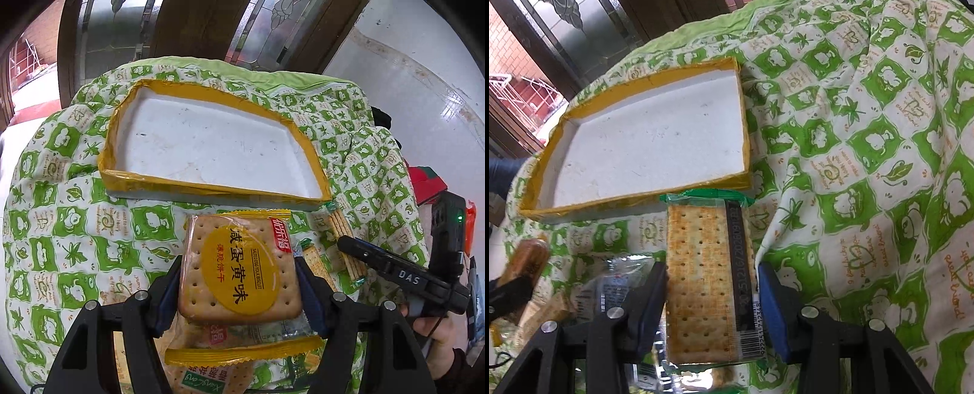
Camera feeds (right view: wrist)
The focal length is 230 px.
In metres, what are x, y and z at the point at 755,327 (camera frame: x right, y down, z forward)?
(0.012, 0.061, 0.097)

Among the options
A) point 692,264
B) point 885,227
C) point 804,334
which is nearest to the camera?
point 804,334

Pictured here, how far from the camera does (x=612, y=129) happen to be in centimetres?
29.2

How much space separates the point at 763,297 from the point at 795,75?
0.826 feet

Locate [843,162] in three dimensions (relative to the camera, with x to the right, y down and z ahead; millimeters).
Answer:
(91, -28, 170)

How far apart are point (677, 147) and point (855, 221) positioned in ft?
0.618

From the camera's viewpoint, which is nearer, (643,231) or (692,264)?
(692,264)

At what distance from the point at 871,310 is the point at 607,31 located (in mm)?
1291

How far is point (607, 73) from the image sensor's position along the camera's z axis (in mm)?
346

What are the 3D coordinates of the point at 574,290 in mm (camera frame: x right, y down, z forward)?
(-159, 96, 185)

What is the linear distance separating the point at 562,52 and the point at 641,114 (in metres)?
1.152

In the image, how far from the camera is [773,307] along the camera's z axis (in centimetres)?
8.4

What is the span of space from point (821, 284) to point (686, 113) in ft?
0.765

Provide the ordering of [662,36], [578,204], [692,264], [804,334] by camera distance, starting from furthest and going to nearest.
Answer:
1. [662,36]
2. [578,204]
3. [692,264]
4. [804,334]

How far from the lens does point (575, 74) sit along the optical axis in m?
0.960

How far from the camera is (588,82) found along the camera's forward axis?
40.26 inches

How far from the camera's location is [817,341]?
6.1cm

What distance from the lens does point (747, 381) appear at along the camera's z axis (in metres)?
0.118

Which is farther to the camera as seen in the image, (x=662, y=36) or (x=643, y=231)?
(x=662, y=36)

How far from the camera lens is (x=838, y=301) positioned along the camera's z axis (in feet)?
0.420

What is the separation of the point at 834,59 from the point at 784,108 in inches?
3.59

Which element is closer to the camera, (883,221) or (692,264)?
(692,264)

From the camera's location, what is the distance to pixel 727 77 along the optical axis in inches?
10.90
